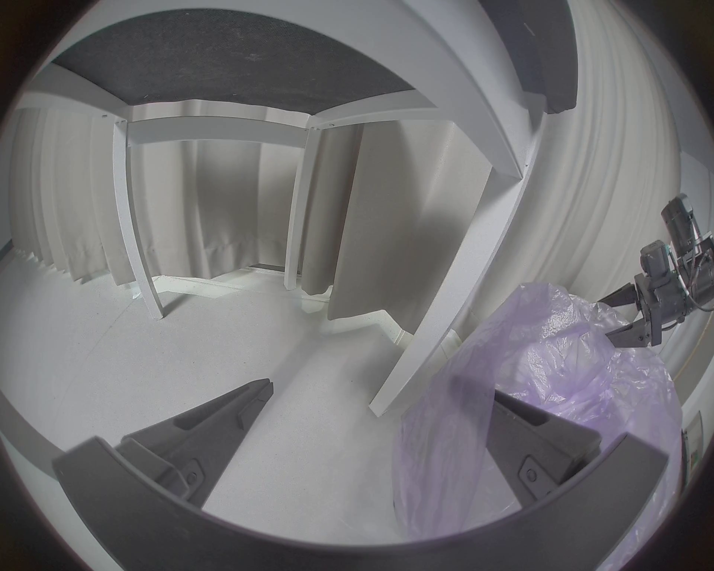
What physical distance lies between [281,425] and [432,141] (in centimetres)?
52.5

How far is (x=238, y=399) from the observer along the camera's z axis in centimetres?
6.8

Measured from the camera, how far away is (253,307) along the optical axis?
1.383 feet

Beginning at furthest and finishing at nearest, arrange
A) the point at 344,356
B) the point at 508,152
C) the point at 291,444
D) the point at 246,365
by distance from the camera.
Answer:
the point at 344,356 → the point at 246,365 → the point at 291,444 → the point at 508,152

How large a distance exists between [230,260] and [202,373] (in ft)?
0.940

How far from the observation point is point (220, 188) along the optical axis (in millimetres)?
336

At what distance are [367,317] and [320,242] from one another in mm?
221

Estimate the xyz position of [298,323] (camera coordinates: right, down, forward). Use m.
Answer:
(-0.129, 0.084, 0.419)

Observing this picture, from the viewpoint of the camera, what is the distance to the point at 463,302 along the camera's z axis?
151 mm

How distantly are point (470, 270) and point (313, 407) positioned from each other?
294mm

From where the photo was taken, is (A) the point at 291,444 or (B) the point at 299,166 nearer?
(A) the point at 291,444

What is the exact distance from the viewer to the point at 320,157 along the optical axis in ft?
1.085

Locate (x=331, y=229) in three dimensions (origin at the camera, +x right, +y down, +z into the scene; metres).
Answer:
(-0.049, -0.117, 0.385)

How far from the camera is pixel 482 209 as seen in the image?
0.401 ft

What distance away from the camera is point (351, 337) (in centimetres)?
42.0

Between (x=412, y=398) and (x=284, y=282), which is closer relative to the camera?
(x=412, y=398)

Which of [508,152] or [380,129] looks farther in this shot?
[380,129]

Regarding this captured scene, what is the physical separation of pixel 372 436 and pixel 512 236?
44.7 centimetres

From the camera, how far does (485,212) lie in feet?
0.397

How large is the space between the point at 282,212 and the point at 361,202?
0.810 feet

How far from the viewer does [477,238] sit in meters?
0.131

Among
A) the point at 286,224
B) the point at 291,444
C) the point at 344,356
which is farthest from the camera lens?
the point at 286,224

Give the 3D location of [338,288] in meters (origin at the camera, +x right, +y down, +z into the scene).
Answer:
(-0.034, 0.004, 0.377)
